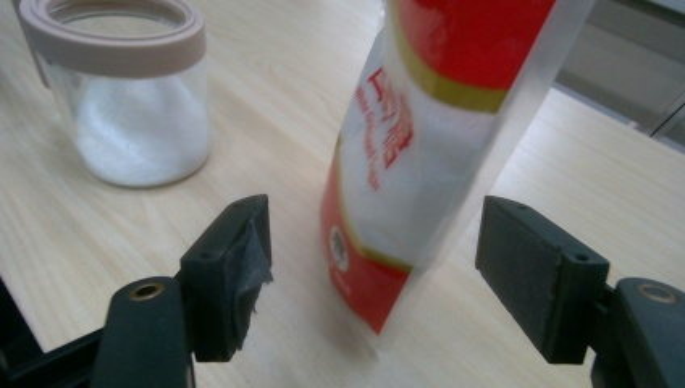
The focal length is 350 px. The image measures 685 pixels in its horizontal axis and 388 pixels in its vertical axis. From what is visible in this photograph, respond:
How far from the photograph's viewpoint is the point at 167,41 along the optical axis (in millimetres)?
166

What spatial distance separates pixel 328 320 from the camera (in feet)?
0.59

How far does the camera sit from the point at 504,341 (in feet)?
0.63

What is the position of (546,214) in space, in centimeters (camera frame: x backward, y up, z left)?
(-27.8, -1.6, -16.3)

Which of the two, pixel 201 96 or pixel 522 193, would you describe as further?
pixel 522 193

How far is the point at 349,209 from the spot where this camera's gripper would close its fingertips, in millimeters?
38

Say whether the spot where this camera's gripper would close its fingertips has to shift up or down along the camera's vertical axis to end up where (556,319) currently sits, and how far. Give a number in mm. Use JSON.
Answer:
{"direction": "down", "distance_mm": 19}

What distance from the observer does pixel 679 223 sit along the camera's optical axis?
0.998 feet

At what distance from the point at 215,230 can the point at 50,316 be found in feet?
0.44

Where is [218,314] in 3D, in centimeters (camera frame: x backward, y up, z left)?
(-6.8, -2.3, 2.4)

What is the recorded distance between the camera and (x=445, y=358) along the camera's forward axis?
0.18 meters

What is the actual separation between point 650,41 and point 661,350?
1.17 metres

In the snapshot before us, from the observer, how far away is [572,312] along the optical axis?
0.231ft

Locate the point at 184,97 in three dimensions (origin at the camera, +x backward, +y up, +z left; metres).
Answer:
(-0.193, 0.053, 0.087)

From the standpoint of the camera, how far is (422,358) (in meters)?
0.17

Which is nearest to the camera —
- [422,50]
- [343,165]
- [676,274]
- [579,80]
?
[422,50]

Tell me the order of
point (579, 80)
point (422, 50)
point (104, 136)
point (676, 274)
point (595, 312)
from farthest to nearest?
1. point (579, 80)
2. point (676, 274)
3. point (104, 136)
4. point (422, 50)
5. point (595, 312)

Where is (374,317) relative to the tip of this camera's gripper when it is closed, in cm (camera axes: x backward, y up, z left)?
(-5.3, -5.2, -0.6)

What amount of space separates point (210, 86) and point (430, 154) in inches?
10.74

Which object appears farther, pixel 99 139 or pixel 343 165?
pixel 99 139

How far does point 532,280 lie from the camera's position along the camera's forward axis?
80 millimetres

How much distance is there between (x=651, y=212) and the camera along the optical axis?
308mm

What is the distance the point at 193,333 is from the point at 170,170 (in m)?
0.17

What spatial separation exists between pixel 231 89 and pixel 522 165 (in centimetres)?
27.8

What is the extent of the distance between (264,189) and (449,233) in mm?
147

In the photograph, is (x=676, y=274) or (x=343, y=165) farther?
(x=676, y=274)

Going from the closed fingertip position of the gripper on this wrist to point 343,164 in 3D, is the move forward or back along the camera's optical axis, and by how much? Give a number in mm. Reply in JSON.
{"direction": "forward", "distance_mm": 51}
